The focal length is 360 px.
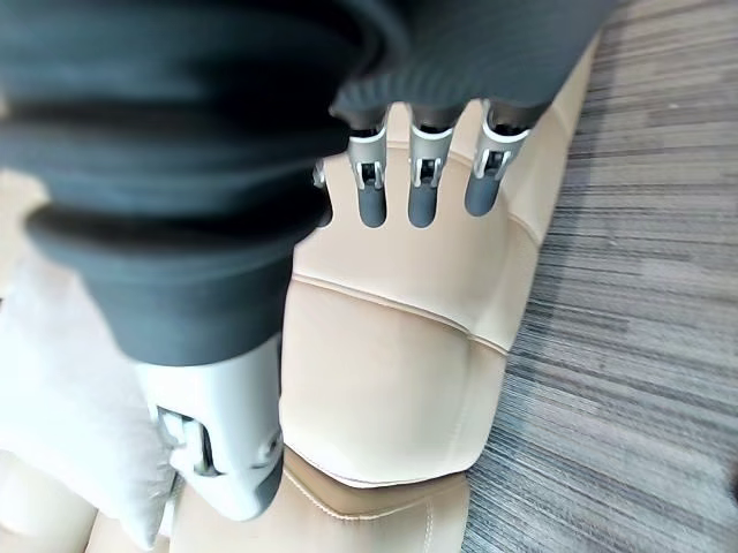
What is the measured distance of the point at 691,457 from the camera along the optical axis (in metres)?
0.478

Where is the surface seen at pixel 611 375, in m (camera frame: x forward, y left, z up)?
(0.556, -0.394, -0.122)

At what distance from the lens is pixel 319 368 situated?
40.5 cm

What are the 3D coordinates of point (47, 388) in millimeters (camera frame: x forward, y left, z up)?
(481, 405, -124)

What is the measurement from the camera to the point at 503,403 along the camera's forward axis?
637 mm

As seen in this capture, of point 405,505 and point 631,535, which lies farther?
point 631,535

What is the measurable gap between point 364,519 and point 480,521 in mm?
345

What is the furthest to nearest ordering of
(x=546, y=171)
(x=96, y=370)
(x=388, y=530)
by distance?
1. (x=546, y=171)
2. (x=96, y=370)
3. (x=388, y=530)

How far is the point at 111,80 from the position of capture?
0.040m

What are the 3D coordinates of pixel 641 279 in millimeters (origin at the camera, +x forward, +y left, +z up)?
(566, -448, 24)

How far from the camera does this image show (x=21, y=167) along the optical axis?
0.044 meters

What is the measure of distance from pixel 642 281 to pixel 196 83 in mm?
699

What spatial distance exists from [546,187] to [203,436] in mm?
637

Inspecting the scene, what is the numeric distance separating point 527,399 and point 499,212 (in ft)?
1.116

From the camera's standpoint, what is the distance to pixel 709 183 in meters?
0.540

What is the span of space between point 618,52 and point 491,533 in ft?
2.883

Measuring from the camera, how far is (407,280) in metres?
0.391

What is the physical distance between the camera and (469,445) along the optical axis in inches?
19.31

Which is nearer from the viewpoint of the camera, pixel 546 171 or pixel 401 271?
pixel 401 271

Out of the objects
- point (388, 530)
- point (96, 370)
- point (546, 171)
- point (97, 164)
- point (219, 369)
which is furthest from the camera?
point (546, 171)

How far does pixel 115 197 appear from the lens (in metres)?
0.046

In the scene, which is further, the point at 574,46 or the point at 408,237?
the point at 408,237

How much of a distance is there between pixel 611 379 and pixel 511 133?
0.582m
